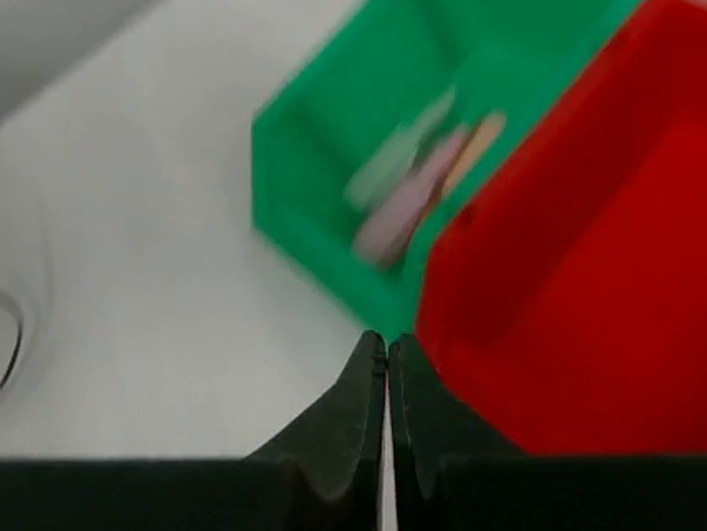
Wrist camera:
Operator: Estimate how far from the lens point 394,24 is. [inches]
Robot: Roughly 12.7 in.
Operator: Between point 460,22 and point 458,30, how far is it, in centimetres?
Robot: Roughly 0.5 cm.
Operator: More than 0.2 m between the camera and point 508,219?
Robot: Yes.
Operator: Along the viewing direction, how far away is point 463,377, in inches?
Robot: Roughly 9.9 in.
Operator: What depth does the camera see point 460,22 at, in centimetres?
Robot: Roughly 34.6 cm.
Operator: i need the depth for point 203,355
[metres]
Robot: Roughly 0.366 m.
